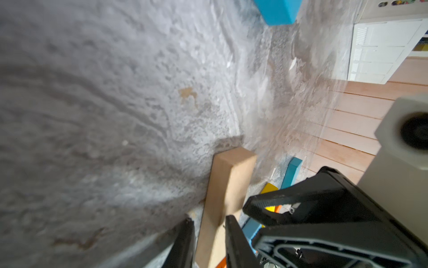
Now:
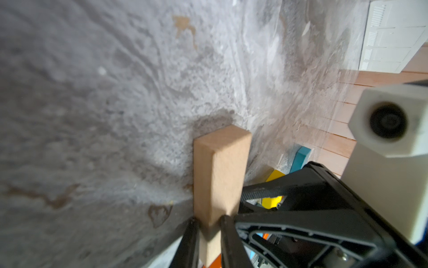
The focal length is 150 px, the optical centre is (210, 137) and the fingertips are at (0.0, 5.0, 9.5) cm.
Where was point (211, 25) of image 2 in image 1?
[209, 87]
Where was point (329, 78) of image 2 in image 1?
[317, 95]
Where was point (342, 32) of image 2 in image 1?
[328, 55]
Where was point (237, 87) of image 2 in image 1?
[232, 125]
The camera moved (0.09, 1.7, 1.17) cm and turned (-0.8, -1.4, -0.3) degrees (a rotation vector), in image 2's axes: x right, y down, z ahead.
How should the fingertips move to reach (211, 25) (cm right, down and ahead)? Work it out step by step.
In image 1: (209, 87)
Lens distortion: small
Without the rotation = (209, 87) rotated by (0.8, 1.4, 0.3) degrees = (213, 85)
Disparity in y = 85 − 25 = 60 px
Pixels from centre = 85 − 137 = -52 px
Depth = (focal length × move down − pixels from centre × move ahead) ÷ disparity = (150 × 1.7 − (-52) × 1.17) ÷ 60 = (255 − (-60.84)) ÷ 60 = 315.84 ÷ 60 = 5.3 cm
Right of the camera ≈ 0.0 cm
Down from the camera ≈ -3.7 cm
From the fingertips = (right, down, depth) − fingertips = (0.0, -3.7, 5.3) − (0.0, 5.0, 9.5) = (0.0, -8.7, -4.2) cm
Between the fingers? no
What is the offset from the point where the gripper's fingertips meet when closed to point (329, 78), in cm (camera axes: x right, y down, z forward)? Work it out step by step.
In image 1: (317, 95)
Lens distortion: small, but non-square pixels can throw off triangulation
Estimated depth ≈ 22.7 cm
Right of the camera ≈ 18.1 cm
Down from the camera ≈ -8.3 cm
From the fingertips = (right, down, depth) − fingertips = (18.1, -8.3, 22.7) − (0.0, 5.0, 9.5) = (18.1, -13.3, 13.2) cm
Between the fingers? no
